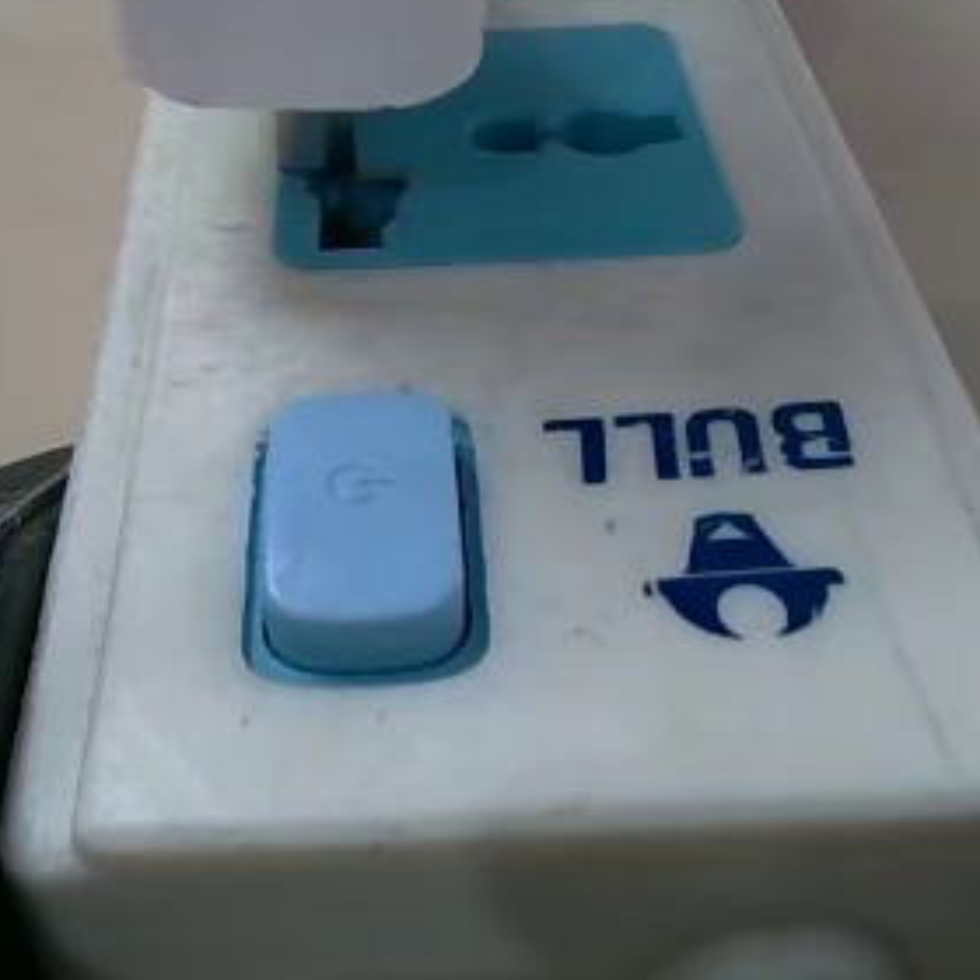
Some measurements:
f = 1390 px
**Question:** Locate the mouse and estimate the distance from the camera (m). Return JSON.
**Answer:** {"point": null, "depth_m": null}

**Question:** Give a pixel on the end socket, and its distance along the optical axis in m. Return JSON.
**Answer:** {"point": [509, 145], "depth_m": 0.107}

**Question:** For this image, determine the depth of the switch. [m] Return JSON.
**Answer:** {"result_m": 0.070}

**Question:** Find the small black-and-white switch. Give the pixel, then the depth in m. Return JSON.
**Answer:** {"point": null, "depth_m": null}

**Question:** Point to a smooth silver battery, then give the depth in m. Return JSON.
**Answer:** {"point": null, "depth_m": null}

